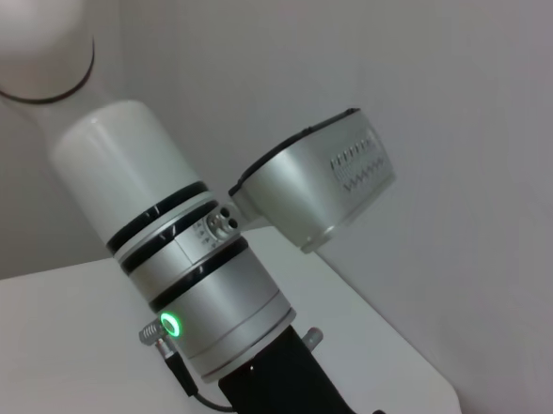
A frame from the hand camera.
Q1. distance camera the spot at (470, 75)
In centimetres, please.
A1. Roughly 48.9 centimetres.

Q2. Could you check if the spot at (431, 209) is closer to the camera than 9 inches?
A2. No.

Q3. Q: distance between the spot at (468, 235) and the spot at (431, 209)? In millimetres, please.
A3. Roughly 50 millimetres.

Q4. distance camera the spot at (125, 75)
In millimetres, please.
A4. Roughly 1203 millimetres.

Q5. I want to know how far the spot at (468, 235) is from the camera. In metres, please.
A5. Roughly 0.529 metres.

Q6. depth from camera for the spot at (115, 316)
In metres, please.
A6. Roughly 0.654 metres.

